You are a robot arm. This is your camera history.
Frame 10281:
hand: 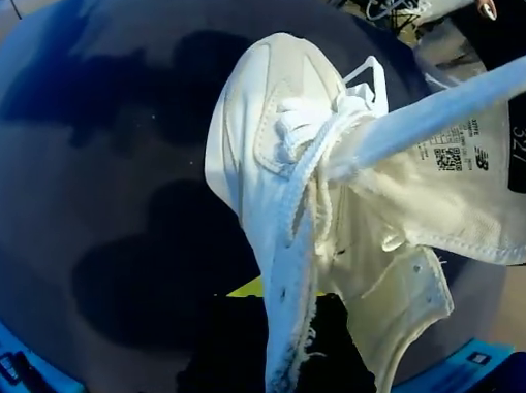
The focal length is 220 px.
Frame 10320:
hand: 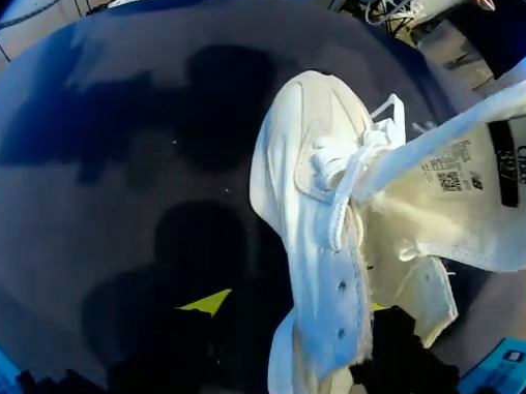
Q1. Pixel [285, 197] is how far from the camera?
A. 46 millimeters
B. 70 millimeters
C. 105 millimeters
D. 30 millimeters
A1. C

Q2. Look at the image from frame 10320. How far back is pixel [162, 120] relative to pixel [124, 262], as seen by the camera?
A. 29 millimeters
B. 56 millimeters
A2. A

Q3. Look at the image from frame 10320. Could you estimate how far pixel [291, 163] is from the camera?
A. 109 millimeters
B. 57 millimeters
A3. A

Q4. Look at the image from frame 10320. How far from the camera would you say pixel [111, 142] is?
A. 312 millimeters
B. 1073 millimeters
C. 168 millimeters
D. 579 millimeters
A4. C

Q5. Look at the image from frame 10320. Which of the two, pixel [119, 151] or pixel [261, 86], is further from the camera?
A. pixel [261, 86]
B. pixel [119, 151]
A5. A

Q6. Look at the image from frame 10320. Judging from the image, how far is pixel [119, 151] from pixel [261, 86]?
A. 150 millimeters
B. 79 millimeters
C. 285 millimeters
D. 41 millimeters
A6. A

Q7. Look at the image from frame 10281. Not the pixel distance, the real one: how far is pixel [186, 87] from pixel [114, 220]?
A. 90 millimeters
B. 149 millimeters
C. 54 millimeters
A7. B

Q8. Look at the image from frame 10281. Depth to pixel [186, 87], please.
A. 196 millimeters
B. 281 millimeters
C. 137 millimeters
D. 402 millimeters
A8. A

